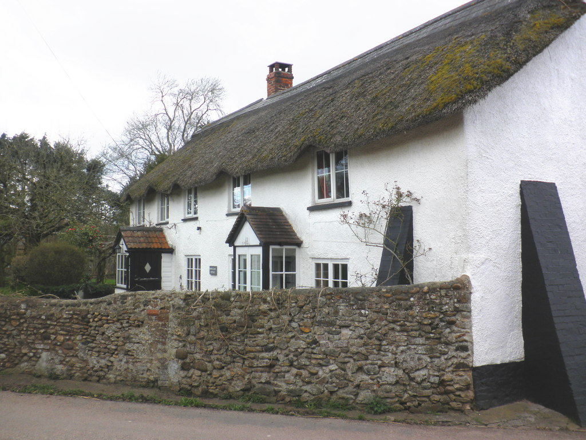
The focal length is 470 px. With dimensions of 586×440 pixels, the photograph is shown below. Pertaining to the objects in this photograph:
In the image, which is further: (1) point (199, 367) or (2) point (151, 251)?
(2) point (151, 251)

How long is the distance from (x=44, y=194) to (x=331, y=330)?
16205 millimetres

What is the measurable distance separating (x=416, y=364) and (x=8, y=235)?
18.5 meters

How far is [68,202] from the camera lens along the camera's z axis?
19.4 meters

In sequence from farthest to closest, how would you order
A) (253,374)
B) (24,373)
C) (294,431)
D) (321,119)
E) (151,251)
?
(151,251), (321,119), (24,373), (253,374), (294,431)

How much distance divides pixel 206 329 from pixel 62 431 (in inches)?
87.5

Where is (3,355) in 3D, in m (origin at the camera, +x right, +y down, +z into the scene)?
(-5.14, 2.41, 8.38)

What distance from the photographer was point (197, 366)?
7.11 meters

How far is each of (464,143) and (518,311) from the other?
104 inches

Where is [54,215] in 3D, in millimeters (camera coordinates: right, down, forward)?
(-9601, -172, 18953)

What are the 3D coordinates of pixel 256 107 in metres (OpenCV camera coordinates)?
(-1.36, -4.13, 17.42)

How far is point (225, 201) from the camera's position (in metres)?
13.0

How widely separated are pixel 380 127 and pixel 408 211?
1.45m

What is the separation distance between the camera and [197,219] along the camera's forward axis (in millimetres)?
14422

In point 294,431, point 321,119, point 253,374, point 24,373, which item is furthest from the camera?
point 321,119

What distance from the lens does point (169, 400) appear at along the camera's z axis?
22.8 feet

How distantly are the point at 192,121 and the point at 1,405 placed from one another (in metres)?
31.5

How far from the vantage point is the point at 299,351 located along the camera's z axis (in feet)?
21.8

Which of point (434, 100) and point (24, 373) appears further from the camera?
point (24, 373)

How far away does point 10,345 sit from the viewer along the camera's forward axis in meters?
8.38

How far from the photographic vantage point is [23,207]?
1836cm

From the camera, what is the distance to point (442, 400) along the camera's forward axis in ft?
20.4
